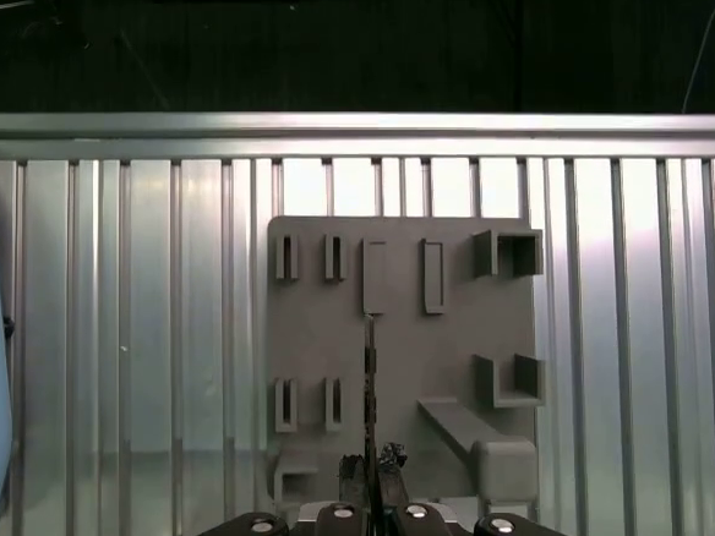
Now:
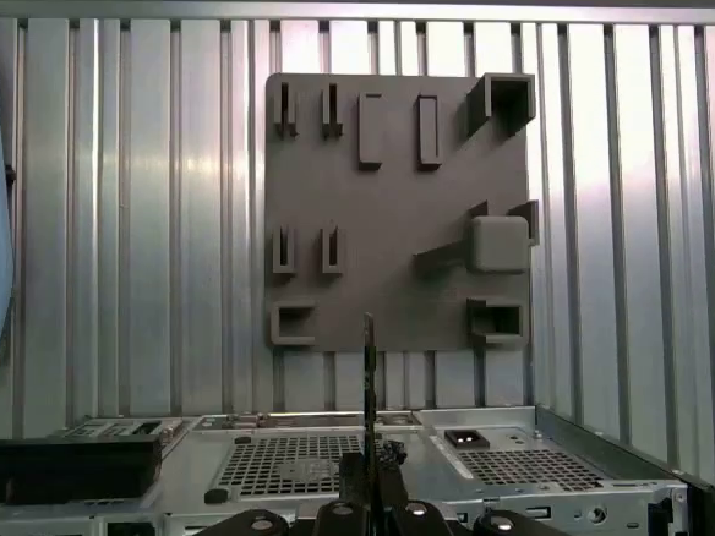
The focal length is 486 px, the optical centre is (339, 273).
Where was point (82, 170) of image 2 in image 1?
[82, 316]
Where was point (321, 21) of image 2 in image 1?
[324, 158]
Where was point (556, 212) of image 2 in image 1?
[561, 352]
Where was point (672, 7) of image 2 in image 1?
[679, 141]
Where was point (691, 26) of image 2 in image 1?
[698, 159]
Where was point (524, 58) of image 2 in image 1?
[530, 192]
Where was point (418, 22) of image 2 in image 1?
[422, 158]
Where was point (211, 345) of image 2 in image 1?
[213, 493]
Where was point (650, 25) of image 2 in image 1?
[657, 158]
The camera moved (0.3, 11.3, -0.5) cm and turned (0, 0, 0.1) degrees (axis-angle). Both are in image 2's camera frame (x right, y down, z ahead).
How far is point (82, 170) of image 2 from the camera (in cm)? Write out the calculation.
In image 1: (82, 316)
Lens distortion: small
Without the rotation = (82, 316) rotated by (0, 0, -0.1) degrees = (82, 316)
Disparity in y = 316 - 170 = 146 px
Pixels from centre = 316 - 273 = 43 px
Depth = (focal length * move down - pixels from centre * move ahead) / disparity = (486 * 11.3 - 43 * (-0.5)) / 146 = (5491.8 - (-21.5)) / 146 = 5513.3 / 146 = 37.8 cm
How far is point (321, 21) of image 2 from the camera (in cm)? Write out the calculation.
In image 1: (324, 158)
Lens distortion: small
Without the rotation = (324, 158) rotated by (0, 0, -0.1) degrees = (324, 158)
Disparity in y = 158 - 21 = 137 px
Pixels from centre = 158 - 273 = -115 px
Depth = (focal length * move down - pixels from centre * move ahead) / disparity = (486 * 11.3 - (-115) * (-0.5)) / 137 = (5491.8 - 57.5) / 137 = 5434.3 / 137 = 39.7 cm
